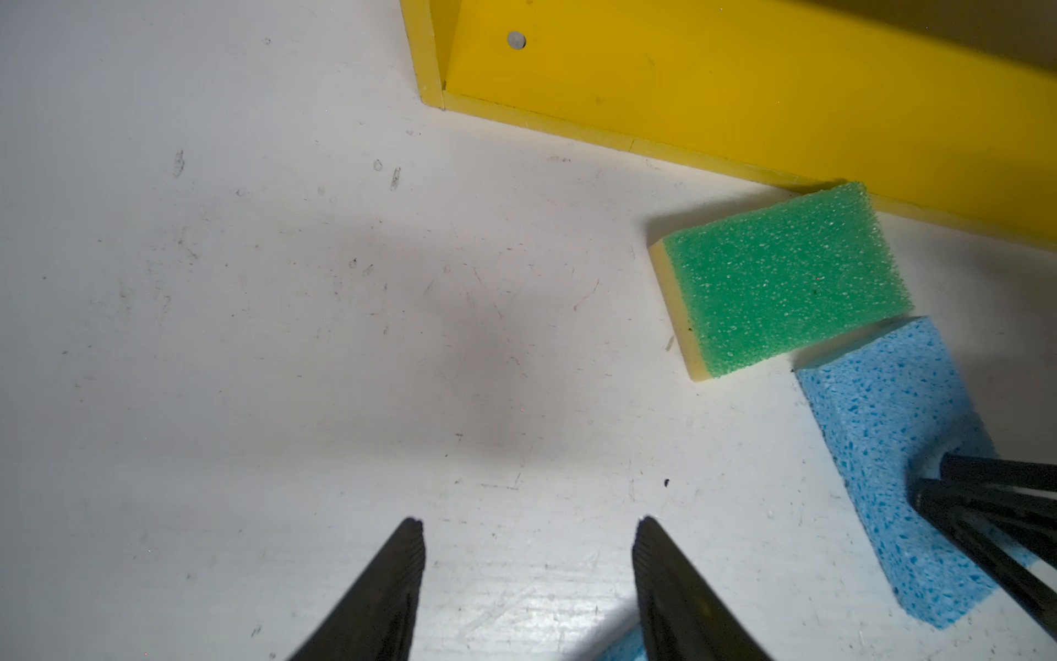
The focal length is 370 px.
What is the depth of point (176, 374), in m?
0.16
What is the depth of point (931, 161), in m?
0.21
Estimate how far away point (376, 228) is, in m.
0.18
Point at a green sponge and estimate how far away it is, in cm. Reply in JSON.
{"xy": [783, 280], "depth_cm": 18.0}
